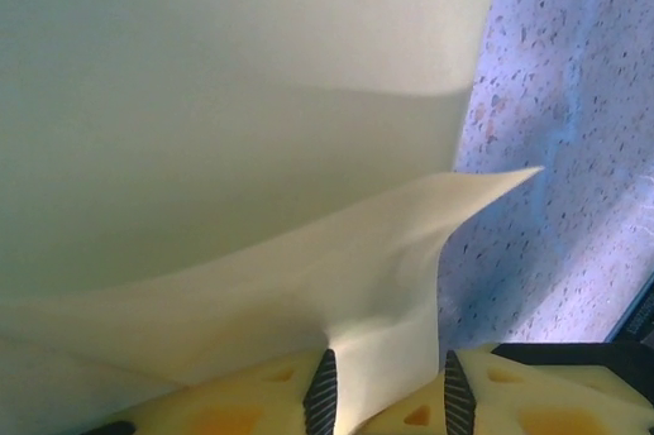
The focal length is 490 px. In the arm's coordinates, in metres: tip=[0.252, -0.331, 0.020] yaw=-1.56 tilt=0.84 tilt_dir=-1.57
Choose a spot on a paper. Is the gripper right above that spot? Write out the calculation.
Paper: at (344, 283)
Spot straight below the gripper: (349, 344)
Error right in the picture ≈ -0.001 m
Error up in the picture ≈ 0.015 m
Picture right, in the arm's axes = (cos(yaw), sin(yaw)) = (cos(-1.56), sin(-1.56)) = (0.011, -1.000)
Picture up, in the arm's axes = (-sin(yaw), cos(yaw)) = (1.000, 0.011)
Move = error right × picture right + error up × picture up = -0.001 × (0.011, -1.000) + 0.015 × (1.000, 0.011) = (0.015, 0.001) m
Target = tip + move = (0.252, -0.331) + (0.015, 0.001) = (0.267, -0.330) m
Length of the move = √(0.015² + 0.001²) = 0.015 m
Lined up (within 0.02 m)? 0.015 < 0.02, so yes
